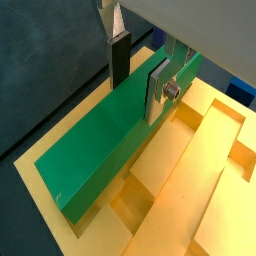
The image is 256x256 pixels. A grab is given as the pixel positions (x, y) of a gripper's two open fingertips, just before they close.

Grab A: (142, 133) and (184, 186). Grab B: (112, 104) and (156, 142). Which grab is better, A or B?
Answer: A

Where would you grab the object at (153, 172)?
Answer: [[141, 140], [183, 178]]

